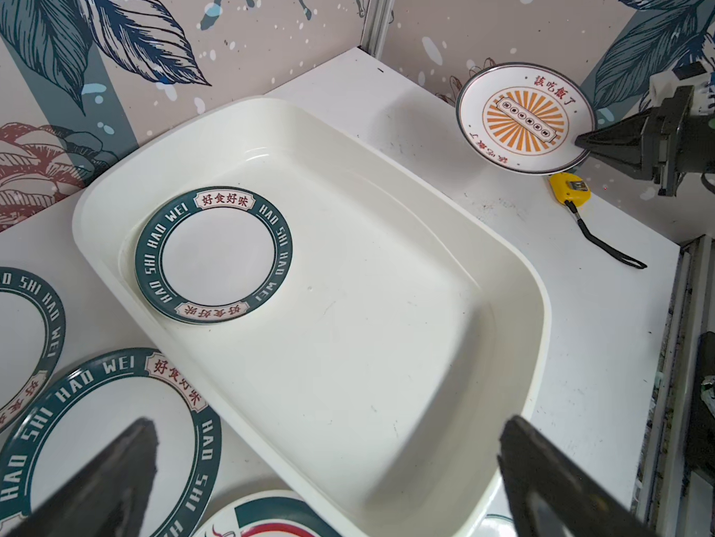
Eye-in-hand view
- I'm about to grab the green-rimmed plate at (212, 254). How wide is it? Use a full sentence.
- The estimated width of the green-rimmed plate at (212, 254) is 18.0 centimeters.
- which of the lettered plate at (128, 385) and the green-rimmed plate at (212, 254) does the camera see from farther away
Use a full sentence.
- As for the lettered plate at (128, 385) and the green-rimmed plate at (212, 254), the farther away is the green-rimmed plate.
